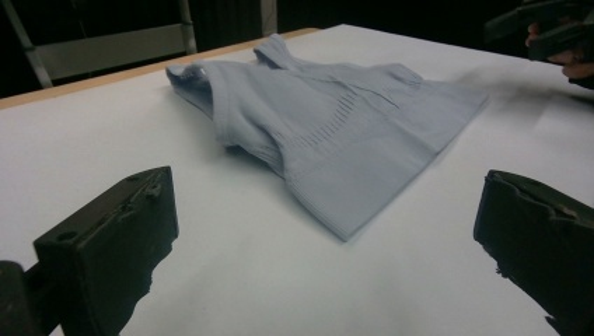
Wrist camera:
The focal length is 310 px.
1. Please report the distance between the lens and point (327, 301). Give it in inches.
6.3
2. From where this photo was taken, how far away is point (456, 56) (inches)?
21.0
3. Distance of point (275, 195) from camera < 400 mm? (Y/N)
Y
